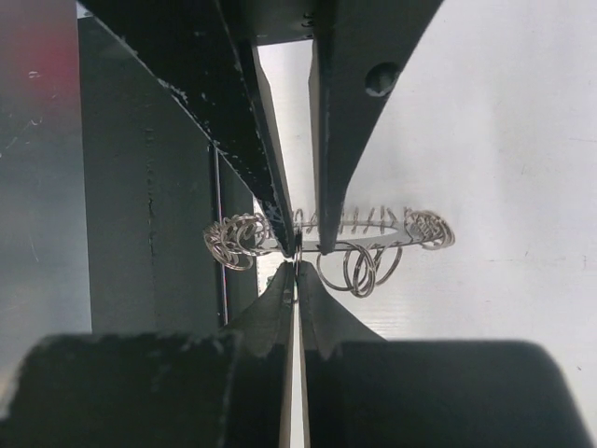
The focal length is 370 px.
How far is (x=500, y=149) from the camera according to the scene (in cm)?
29.4

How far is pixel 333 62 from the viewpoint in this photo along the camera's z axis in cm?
7.5

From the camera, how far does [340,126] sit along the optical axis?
9.3 centimetres

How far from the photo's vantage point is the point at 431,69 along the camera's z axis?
0.302m

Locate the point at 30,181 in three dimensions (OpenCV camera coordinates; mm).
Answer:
(-269, -47, 360)

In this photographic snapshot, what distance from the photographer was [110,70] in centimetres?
34.4

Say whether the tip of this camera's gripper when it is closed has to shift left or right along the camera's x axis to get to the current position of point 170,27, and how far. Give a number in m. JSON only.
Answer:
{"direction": "left", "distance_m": 0.021}

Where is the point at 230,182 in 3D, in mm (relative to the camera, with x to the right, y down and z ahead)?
(-63, -42, 334)

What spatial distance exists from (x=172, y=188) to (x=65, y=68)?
163mm

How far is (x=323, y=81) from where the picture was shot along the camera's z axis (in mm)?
82

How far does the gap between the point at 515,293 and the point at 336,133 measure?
27.0 cm

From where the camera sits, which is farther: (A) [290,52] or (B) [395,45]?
(A) [290,52]

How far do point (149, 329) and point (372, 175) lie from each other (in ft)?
0.817

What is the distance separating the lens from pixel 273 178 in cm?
10.8

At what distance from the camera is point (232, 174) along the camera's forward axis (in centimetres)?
33.4

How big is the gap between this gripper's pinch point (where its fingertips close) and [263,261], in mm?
184

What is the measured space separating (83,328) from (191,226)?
150mm

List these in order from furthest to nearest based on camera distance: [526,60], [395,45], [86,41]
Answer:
1. [86,41]
2. [526,60]
3. [395,45]

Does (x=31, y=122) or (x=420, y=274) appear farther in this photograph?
(x=31, y=122)

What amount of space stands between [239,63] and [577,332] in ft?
1.103

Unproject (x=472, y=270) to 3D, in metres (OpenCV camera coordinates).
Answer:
(0.142, 0.034, 0.298)

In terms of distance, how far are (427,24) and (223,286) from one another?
0.970ft

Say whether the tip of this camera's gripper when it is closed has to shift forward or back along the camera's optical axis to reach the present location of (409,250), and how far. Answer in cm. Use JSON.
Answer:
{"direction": "forward", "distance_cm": 15.7}

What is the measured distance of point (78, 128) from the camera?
1.149 feet

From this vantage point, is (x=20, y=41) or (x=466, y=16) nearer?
(x=466, y=16)

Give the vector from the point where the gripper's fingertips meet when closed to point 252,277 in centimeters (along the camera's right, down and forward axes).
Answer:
(-4.2, 2.7, 18.2)

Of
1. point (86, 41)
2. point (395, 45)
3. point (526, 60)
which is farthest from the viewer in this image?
point (86, 41)
